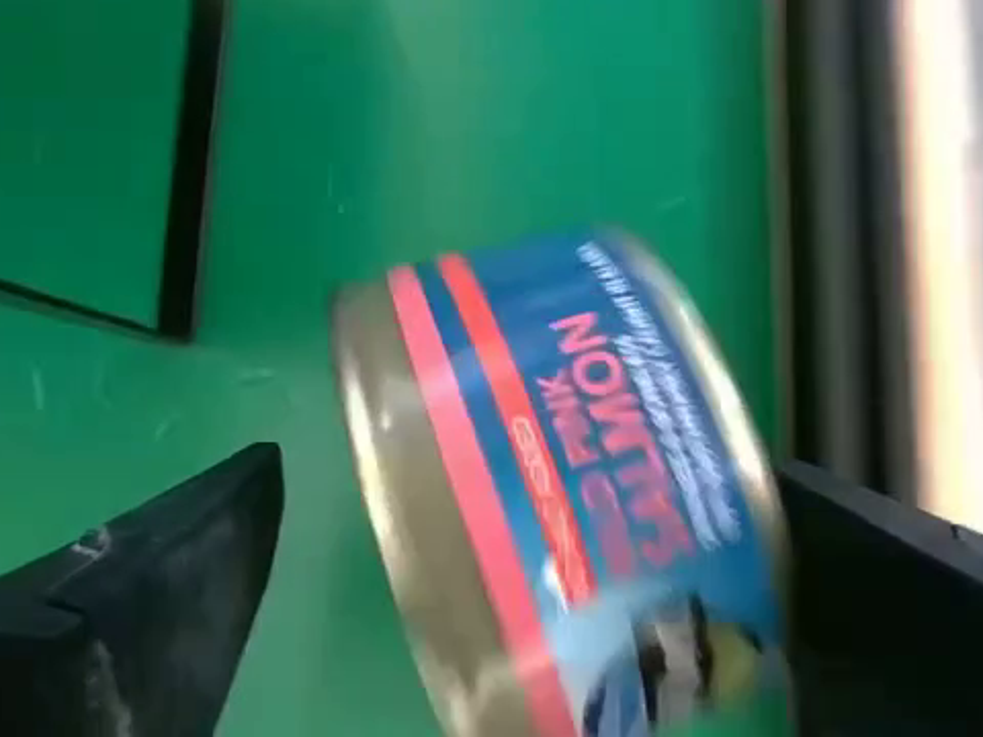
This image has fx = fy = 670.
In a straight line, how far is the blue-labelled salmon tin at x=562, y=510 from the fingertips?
roughly 35 millimeters

